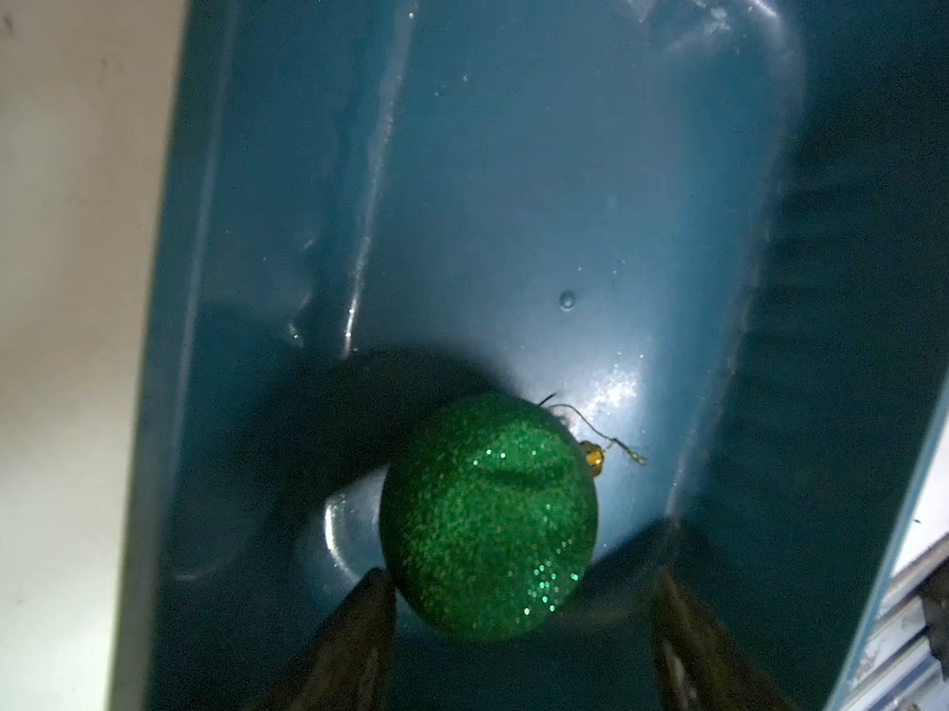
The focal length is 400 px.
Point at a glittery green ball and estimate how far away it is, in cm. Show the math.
Pixel: (487, 497)
Edges: (410, 439), (567, 596)
Apparent size = √((567 − 410)² + (596 − 439)²) = 222 px
Physical size ≈ 5.3 cm
Depth = focal length × physical size / apparent size = 400 × 5.3 / 222 = 9.5 cm
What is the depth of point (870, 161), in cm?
12.1
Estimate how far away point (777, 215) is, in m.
0.145
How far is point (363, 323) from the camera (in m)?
0.119
